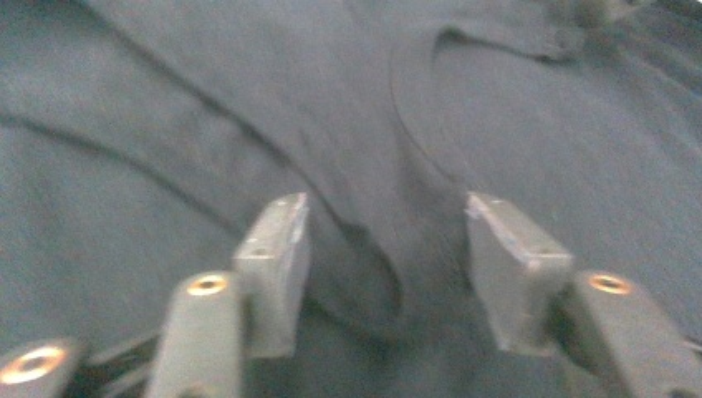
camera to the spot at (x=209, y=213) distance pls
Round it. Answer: around 11 centimeters
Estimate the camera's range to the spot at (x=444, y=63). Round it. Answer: around 18 centimeters
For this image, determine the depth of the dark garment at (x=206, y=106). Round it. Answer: around 13 centimeters
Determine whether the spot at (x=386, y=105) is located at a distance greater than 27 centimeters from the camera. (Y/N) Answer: N
